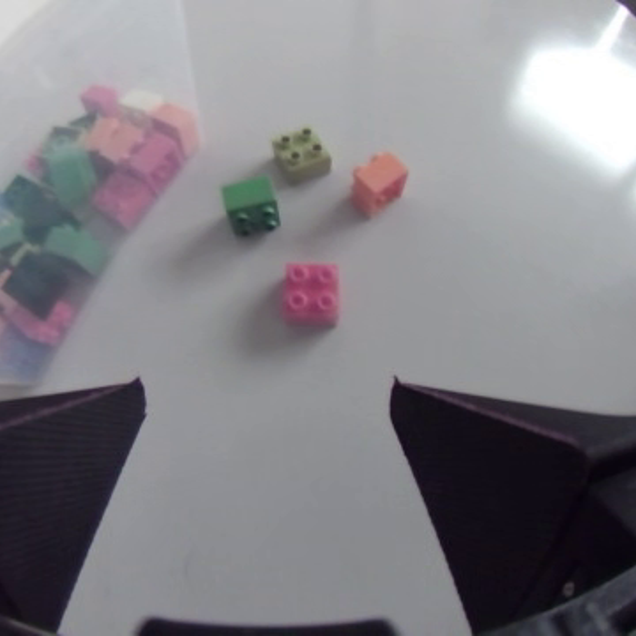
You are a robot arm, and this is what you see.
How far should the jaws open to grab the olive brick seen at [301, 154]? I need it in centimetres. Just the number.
3.4

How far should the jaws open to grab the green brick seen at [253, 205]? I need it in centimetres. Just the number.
3.1

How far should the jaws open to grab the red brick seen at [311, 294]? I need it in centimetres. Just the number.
3.2

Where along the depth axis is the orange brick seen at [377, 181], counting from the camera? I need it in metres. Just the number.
0.233

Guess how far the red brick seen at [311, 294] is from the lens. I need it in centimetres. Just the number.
22.5

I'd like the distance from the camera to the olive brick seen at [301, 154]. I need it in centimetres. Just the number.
25.5

